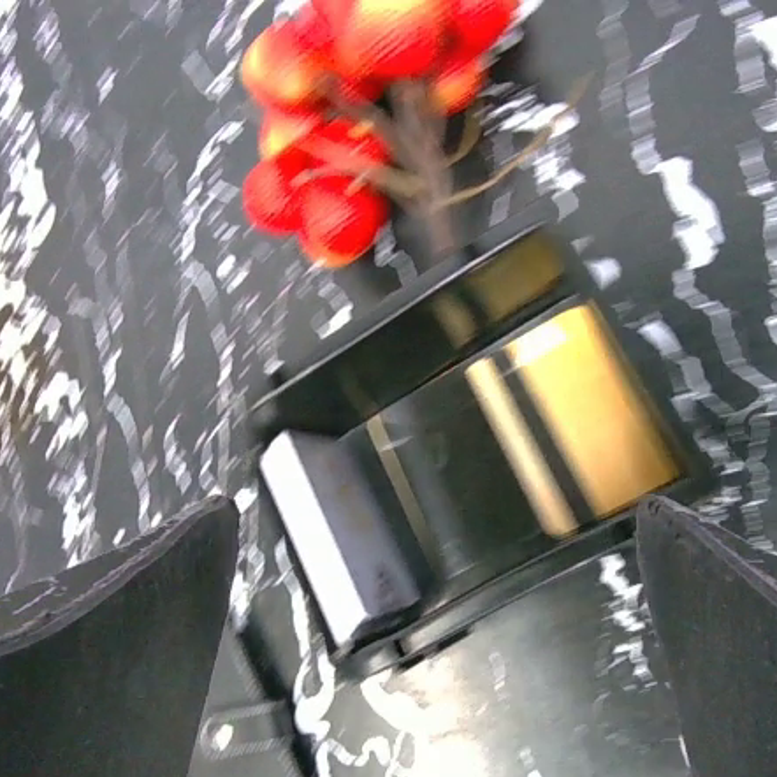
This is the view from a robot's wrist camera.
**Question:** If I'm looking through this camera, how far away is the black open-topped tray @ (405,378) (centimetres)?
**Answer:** Looks like 31.0 cm.

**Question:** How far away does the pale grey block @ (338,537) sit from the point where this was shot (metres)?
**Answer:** Roughly 0.278 m from the viewpoint.

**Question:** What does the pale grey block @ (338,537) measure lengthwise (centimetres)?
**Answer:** Roughly 8.7 cm at its longest.

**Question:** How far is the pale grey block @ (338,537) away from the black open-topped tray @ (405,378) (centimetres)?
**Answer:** Estimated: 7.8 cm.

